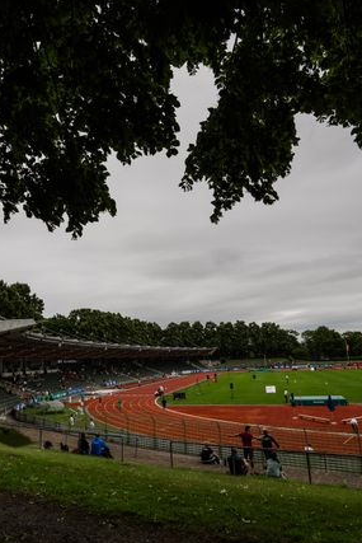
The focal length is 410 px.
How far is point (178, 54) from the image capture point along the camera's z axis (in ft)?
19.0

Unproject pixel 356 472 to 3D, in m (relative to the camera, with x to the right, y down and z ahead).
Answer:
(7.02, 8.05, 15.45)

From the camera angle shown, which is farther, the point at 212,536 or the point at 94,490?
the point at 94,490

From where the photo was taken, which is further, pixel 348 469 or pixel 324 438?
pixel 324 438

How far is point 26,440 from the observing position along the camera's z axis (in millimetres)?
1018

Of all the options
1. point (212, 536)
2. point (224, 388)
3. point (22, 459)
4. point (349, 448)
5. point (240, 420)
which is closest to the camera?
point (212, 536)

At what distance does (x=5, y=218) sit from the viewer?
8048 mm

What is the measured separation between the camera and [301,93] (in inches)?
244

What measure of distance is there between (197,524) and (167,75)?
21.4 feet

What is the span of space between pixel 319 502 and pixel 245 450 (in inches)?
371

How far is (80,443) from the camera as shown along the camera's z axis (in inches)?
732

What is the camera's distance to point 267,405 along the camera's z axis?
140 feet

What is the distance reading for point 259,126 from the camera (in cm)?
670

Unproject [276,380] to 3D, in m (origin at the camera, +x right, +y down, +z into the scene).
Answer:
(16.82, 19.39, 69.78)

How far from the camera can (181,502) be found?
718 cm

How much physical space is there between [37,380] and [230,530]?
212 feet

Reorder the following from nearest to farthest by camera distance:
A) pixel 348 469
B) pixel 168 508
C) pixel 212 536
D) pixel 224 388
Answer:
pixel 212 536 → pixel 168 508 → pixel 348 469 → pixel 224 388

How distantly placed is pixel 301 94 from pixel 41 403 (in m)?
42.7

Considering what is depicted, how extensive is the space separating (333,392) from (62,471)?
46.6 metres

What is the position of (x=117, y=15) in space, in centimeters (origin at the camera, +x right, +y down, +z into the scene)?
(-86, -346, 589)

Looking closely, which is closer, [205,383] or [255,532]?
[255,532]

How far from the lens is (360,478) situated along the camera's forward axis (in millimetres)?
14813

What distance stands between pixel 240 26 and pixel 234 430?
3063 cm
